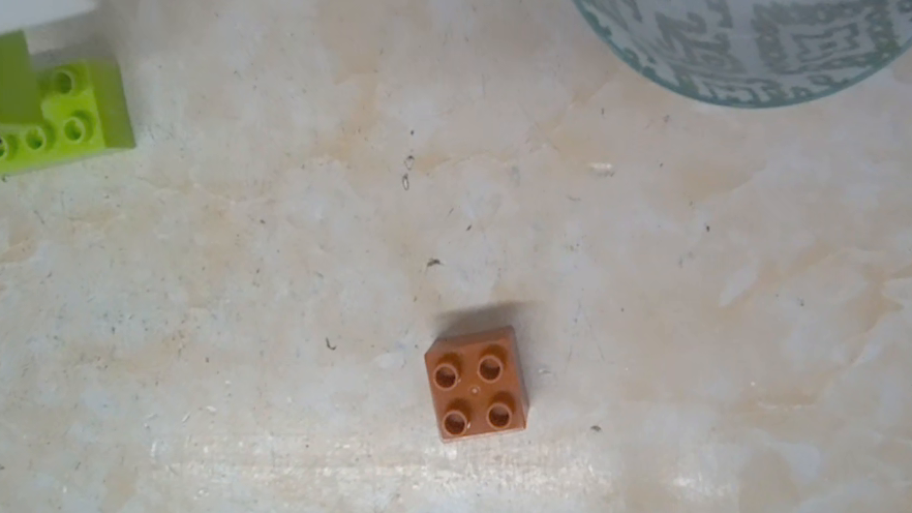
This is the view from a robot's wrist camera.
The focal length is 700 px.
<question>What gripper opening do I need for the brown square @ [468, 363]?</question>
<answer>about 3.2 cm</answer>
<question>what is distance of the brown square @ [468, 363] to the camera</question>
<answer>about 24.5 cm</answer>
